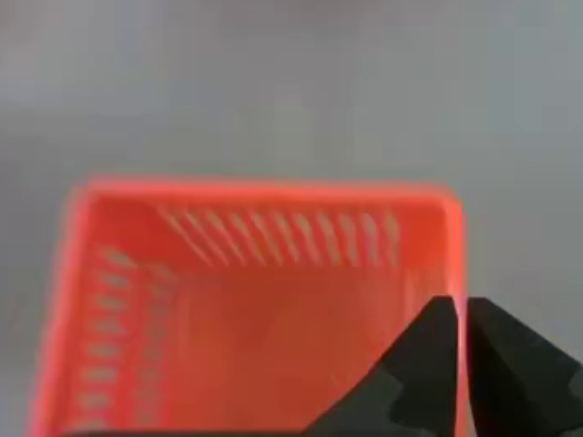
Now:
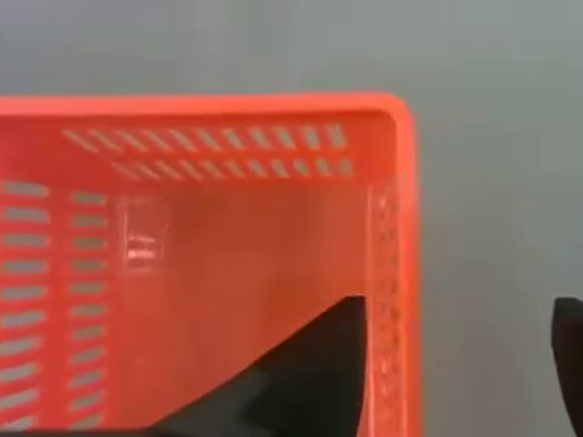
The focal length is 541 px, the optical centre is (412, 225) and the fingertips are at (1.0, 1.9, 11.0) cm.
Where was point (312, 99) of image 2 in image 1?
[379, 190]
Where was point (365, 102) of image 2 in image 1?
[423, 195]
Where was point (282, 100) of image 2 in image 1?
[353, 191]
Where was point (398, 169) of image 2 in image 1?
[447, 259]
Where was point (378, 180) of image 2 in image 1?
[417, 268]
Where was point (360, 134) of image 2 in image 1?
[412, 224]
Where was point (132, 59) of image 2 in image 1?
[204, 153]
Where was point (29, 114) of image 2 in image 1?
[141, 193]
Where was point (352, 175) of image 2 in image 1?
[396, 266]
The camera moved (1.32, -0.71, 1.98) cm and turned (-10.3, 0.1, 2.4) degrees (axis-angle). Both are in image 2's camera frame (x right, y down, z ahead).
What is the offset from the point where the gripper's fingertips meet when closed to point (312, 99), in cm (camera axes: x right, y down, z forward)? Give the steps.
Match in image 1: (379, 190)
Lens distortion: small
With the camera's turn undone = (379, 190) rotated by (10.3, -0.1, -2.4) degrees = (374, 92)
Shift in x = 374 − 312 = 62 px
Pixels from centre = 374 − 412 = -38 px
Depth = (focal length × move right − pixels from centre × move ahead) / shift = (541 × 1.32 − (-38) × 1.98) / 62 = (714.12 − (-75.24)) / 62 = 789.36 / 62 = 12.7 cm
Right of the camera = (x − centre x) × depth / focal length = (312 − 412) × 12.7 / 541 = -2.3 cm
Down from the camera = (y − centre y) × depth / focal length = (99 − 225) × 12.7 / 541 = -3.0 cm
From the fingertips = (right, down, depth) − fingertips = (-2.3, -3.0, 12.7) − (1.0, 1.9, 11.0) = (-3.3, -4.9, 1.7) cm
Between the fingers? no
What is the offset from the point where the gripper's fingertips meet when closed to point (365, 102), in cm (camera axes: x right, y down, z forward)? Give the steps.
Match in image 1: (423, 195)
Lens distortion: small
With the camera's turn undone = (423, 195) rotated by (10.3, -0.1, -2.4) degrees = (419, 95)
Shift in x = 419 − 365 = 54 px
Pixels from centre = 419 − 412 = 7 px
Depth = (focal length × move right − pixels from centre × move ahead) / shift = (541 × 1.32 − 7 × 1.98) / 54 = (714.12 − 13.86) / 54 = 700.26 / 54 = 13.0 cm
Right of the camera = (x − centre x) × depth / focal length = (365 − 412) × 13.0 / 541 = -1.1 cm
Down from the camera = (y − centre y) × depth / focal length = (102 − 225) × 13.0 / 541 = -3.0 cm
From the fingertips = (right, down, depth) − fingertips = (-1.1, -3.0, 13.0) − (1.0, 1.9, 11.0) = (-2.1, -4.9, 2.0) cm
Between the fingers? no
